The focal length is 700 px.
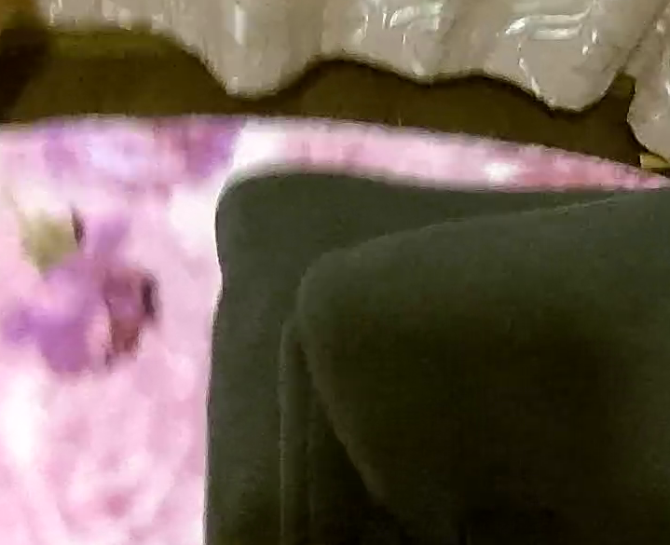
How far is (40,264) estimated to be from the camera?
9.87 inches

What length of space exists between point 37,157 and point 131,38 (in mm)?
789

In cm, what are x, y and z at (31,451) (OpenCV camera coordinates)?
(-10.8, 5.8, 21.9)

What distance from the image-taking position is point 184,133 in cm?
27.7

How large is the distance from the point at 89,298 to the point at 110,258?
0.018 m

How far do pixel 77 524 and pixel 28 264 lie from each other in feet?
0.331

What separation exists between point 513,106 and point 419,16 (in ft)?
0.827

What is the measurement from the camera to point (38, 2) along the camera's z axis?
32.20 inches

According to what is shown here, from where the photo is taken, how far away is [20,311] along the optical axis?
0.242 metres

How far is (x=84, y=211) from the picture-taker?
10.30 inches

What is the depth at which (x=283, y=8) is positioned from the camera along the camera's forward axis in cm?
83.8

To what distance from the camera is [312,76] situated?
1.015 meters

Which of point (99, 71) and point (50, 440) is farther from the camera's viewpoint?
point (99, 71)

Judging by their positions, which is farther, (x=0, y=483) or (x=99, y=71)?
(x=99, y=71)

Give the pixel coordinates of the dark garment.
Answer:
(544, 358)

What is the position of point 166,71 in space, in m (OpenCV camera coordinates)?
(-0.261, -0.305, 0.994)

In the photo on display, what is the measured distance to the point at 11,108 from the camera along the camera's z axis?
94.1 centimetres

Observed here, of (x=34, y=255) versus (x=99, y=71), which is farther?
(x=99, y=71)
